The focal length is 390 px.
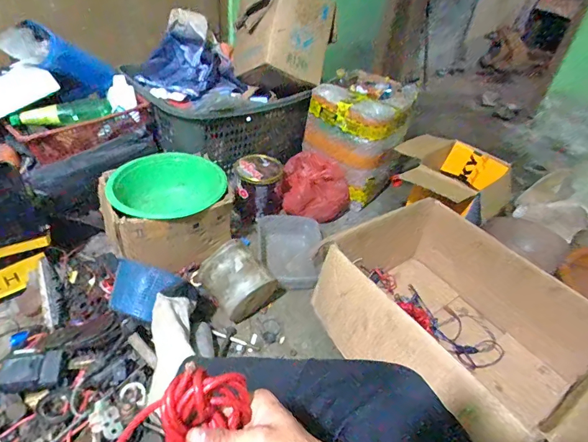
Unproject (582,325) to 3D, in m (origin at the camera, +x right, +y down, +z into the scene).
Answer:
(0.637, 0.231, 0.861)

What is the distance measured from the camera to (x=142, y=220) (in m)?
0.862

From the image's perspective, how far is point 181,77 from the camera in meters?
1.228

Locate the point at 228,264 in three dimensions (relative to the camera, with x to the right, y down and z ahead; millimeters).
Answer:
(-144, 95, 856)

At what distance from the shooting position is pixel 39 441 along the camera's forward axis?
64.8 cm

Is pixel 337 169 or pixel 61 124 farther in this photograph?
pixel 337 169

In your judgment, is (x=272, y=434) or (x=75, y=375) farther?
(x=75, y=375)

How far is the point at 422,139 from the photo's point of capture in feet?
4.357

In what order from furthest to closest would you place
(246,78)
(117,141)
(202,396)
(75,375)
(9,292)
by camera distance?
(246,78)
(117,141)
(9,292)
(75,375)
(202,396)

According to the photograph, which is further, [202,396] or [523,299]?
[523,299]

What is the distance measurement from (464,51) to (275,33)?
1565 millimetres

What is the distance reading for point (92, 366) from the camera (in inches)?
29.39

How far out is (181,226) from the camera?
88.1cm

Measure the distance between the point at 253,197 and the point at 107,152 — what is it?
40.5 cm

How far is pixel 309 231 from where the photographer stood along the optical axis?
3.658ft

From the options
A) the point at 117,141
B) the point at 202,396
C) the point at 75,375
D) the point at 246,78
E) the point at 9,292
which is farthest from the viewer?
the point at 246,78

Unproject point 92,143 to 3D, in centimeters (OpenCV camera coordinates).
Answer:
(-52.1, -20.1, 101.2)

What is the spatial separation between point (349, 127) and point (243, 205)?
0.389 meters

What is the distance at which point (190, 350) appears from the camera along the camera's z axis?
2.351 ft

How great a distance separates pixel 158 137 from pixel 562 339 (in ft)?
3.771

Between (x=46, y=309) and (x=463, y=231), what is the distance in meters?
0.964

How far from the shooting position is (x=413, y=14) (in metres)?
1.281

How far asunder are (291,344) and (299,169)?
608mm
